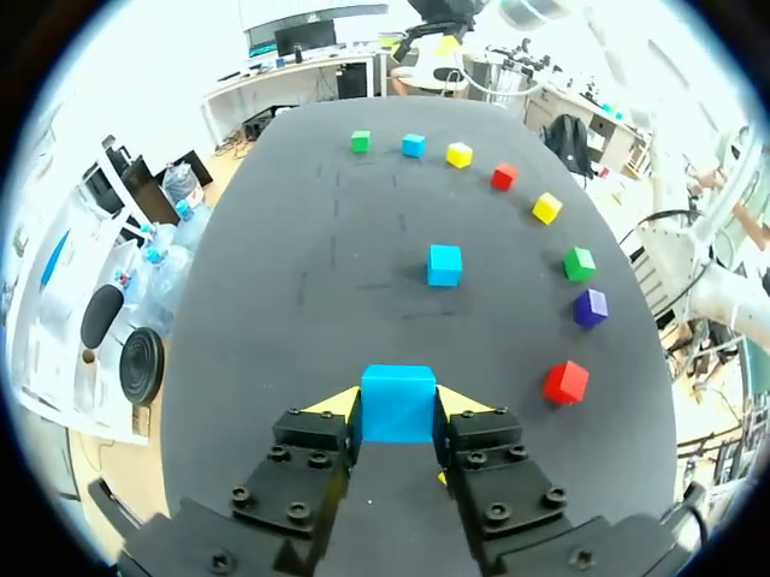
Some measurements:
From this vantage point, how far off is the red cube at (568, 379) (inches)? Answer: 7.1 inches
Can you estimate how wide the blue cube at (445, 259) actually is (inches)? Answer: 1.3 inches
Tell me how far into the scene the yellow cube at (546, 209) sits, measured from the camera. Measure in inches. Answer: 11.8 inches
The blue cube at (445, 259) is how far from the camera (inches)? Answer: 9.4 inches
